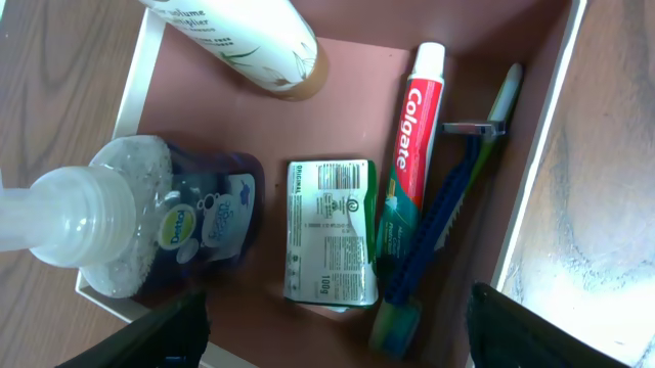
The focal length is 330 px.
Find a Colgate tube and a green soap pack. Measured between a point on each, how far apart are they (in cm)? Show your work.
Colgate tube: pixel (411, 143), depth ~ 19.5 cm
Green soap pack: pixel (330, 230), depth ~ 19.8 cm
Difference in the image plane ~ 7.0 cm
Depth difference = 19.8 - 19.5 = 0.3 cm
Distance = sqrt(difference in the image plane**2 + depth difference**2) = sqrt(7.0**2 + 0.3**2) = 7.0 cm
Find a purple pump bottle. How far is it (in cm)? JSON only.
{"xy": [189, 221], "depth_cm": 17.1}
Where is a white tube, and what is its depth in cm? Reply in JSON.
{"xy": [241, 37], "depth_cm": 14.8}
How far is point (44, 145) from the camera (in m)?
0.32
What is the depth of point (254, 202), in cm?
22.7
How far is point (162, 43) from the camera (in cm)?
17.8
